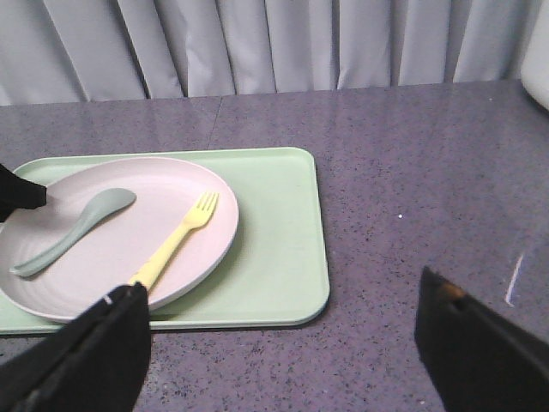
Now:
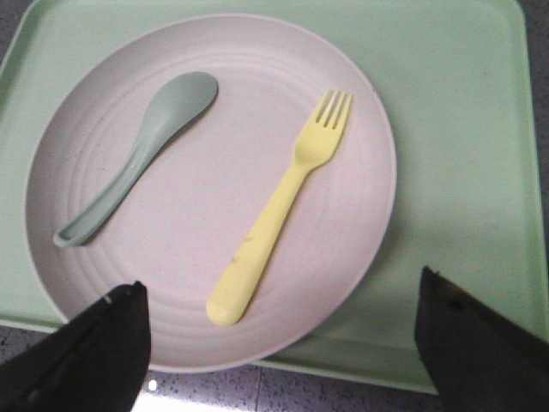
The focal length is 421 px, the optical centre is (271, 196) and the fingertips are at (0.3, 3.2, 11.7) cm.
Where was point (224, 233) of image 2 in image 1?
[131, 264]
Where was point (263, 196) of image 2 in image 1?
[160, 244]
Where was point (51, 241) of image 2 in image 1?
[7, 271]
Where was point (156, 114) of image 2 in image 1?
[92, 207]
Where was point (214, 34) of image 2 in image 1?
[135, 169]
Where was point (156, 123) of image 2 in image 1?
[92, 211]
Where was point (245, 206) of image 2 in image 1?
[147, 250]
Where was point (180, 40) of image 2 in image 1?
[113, 172]
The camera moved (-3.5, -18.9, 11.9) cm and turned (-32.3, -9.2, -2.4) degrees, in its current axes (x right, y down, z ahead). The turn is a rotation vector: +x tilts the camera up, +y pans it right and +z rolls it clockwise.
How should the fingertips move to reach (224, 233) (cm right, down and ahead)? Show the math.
In image 1: (131, 264)
Lens distortion: small
Corrected for the turn = (131, 264) rotated by (32.3, 9.2, 2.4) degrees = (199, 13)
Parallax in y = 13 - 233 = -220 px
Pixels from centre = 13 - 196 = -183 px
Depth = (focal length * move down - pixels from centre * move ahead) / parallax = (421 * (-18.9) - (-183) * 11.9) / (-220) = (-7956.9 - (-2177.7)) / (-220) = -5779.2 / (-220) = 26.3 cm
Right of the camera = (x - centre x) * depth / focal length = (224 - 271) * 26.3 / 421 = -2.9 cm
Down from the camera = (y - centre y) * depth / focal length = (233 - 196) * 26.3 / 421 = 2.3 cm
From the fingertips = (right, down, depth) - fingertips = (-2.9, 2.3, 26.3) - (0.3, 3.2, 11.7) = (-3.2, -0.9, 14.6) cm
Would closing now pinch that exact spot? no
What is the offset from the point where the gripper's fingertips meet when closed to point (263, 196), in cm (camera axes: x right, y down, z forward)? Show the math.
In image 1: (160, 244)
Lens distortion: small
Corrected for the turn = (160, 244) rotated by (32.3, 9.2, 2.4) degrees = (227, -9)
Parallax in y = -9 - 196 = -205 px
Pixels from centre = -9 - 196 = -205 px
Depth = (focal length * move down - pixels from centre * move ahead) / parallax = (421 * (-18.9) - (-205) * 11.9) / (-205) = (-7956.9 - (-2439.5)) / (-205) = -5517.4 / (-205) = 26.9 cm
Right of the camera = (x - centre x) * depth / focal length = (263 - 271) * 26.9 / 421 = -0.5 cm
Down from the camera = (y - centre y) * depth / focal length = (196 - 196) * 26.9 / 421 = 0.0 cm
From the fingertips = (right, down, depth) - fingertips = (-0.5, 0.0, 26.9) - (0.3, 3.2, 11.7) = (-0.8, -3.2, 15.2) cm
Would closing now pinch that exact spot? no
